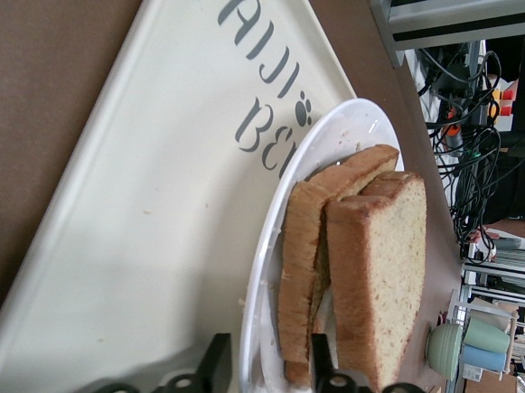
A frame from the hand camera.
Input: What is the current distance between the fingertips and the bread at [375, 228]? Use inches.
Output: Measured from the fingertips, the bread at [375, 228] is 3.0 inches away.
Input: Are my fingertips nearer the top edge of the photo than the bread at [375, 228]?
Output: No.
